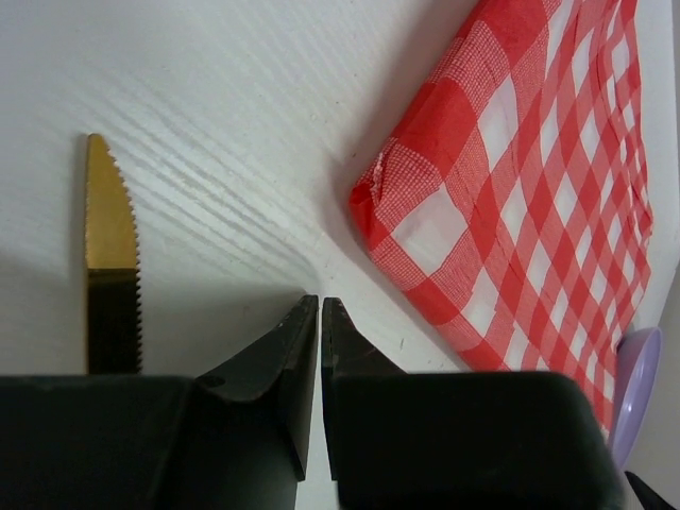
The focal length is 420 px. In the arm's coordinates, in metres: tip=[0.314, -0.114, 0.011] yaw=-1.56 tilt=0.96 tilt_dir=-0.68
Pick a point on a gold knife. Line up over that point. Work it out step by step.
Gold knife: at (114, 318)
Going straight down, the gripper lands at: (315, 302)
Offset right in the image ≈ -0.067 m
Offset up in the image ≈ 0.012 m (as if seen from straight overhead; perspective puts the point's pixel below the landing spot)
Image right, in the arm's axes = (cos(yaw), sin(yaw)) = (cos(-1.56), sin(-1.56)) = (0.011, -1.000)
Image up, in the arm's axes = (-sin(yaw), cos(yaw)) = (1.000, 0.011)
Move = offset right × image right + offset up × image up = -0.067 × (0.011, -1.000) + 0.012 × (1.000, 0.011) = (0.011, 0.067) m
Target = tip + move = (0.314, -0.114) + (0.011, 0.067) = (0.325, -0.047) m
Length of the move = √(0.011² + 0.067²) = 0.068 m
Lined up before moving (within 0.02 m)? 0.068 ≥ 0.02, so no
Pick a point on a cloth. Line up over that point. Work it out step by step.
Cloth: at (499, 206)
Going straight down, the gripper lands at: (315, 302)
Offset right in the image ≈ 0.098 m
Offset up in the image ≈ 0.031 m
Image right, in the arm's axes = (cos(yaw), sin(yaw)) = (cos(-1.56), sin(-1.56)) = (0.011, -1.000)
Image up, in the arm's axes = (-sin(yaw), cos(yaw)) = (1.000, 0.011)
Move = offset right × image right + offset up × image up = 0.098 × (0.011, -1.000) + 0.031 × (1.000, 0.011) = (0.032, -0.098) m
Target = tip + move = (0.314, -0.114) + (0.032, -0.098) = (0.346, -0.212) m
Length of the move = √(0.032² + (-0.098)²) = 0.103 m
Lined up before moving (within 0.02 m)? 0.103 ≥ 0.02, so no
